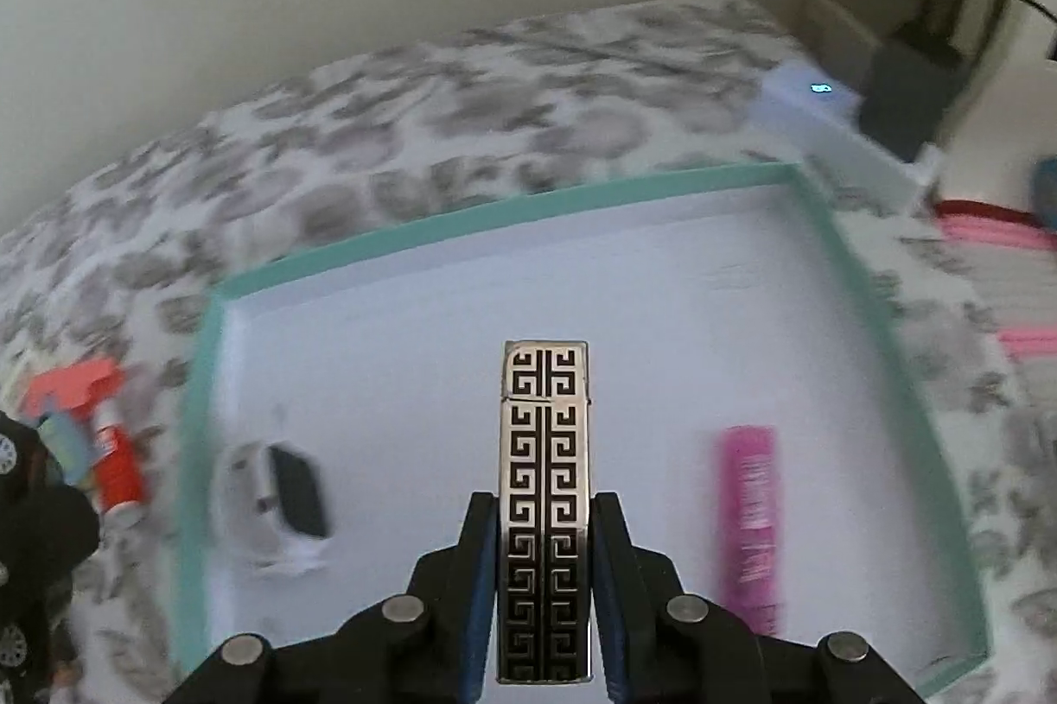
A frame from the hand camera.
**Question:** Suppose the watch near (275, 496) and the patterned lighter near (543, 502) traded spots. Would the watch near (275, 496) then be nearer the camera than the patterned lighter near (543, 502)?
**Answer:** Yes

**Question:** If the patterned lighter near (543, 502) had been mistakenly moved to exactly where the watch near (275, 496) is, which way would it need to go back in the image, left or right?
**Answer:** Right

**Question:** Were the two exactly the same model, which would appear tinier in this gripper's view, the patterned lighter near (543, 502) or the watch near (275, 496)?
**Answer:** The watch

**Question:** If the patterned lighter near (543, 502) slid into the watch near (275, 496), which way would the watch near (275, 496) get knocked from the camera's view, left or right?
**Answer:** Left

